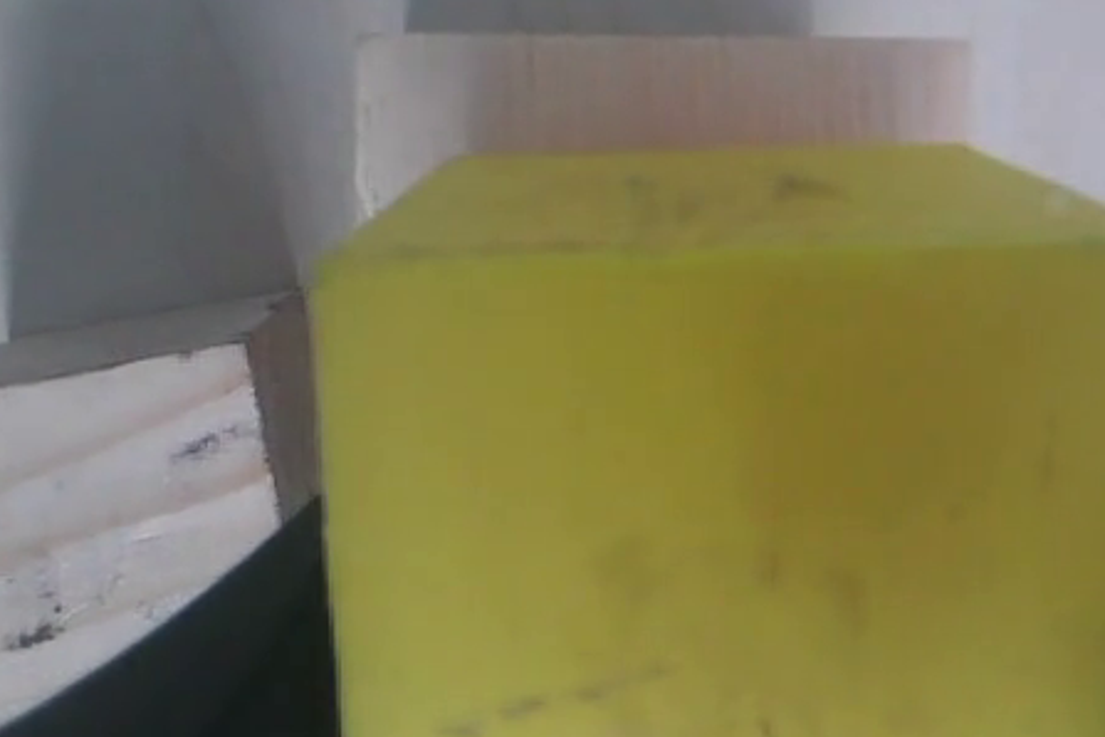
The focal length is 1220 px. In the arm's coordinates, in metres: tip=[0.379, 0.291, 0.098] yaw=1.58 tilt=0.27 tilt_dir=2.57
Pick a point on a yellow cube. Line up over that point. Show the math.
Yellow cube: pixel (750, 471)
Where the gripper would land: (628, 292)
Offset right in the image ≈ -0.007 m (as if seen from straight overhead; perspective puts the point's pixel right of the landing spot)
Offset up in the image ≈ 0.021 m (as if seen from straight overhead; perspective puts the point's pixel below the landing spot)
Image right, in the arm's axes = (cos(yaw), sin(yaw)) = (cos(1.58), sin(1.58)) = (-0.009, 1.000)
Image up, in the arm's axes = (-sin(yaw), cos(yaw)) = (-1.000, -0.009)
Move = offset right × image right + offset up × image up = -0.007 × (-0.009, 1.000) + 0.021 × (-1.000, -0.009) = (-0.021, -0.007) m
Goal = tip + move = (0.379, 0.291) + (-0.021, -0.007) = (0.358, 0.284) m
Length of the move = √((-0.021)² + (-0.007)²) = 0.022 m
Already lined up (within 0.02 m)? 0.022 ≥ 0.02, so no
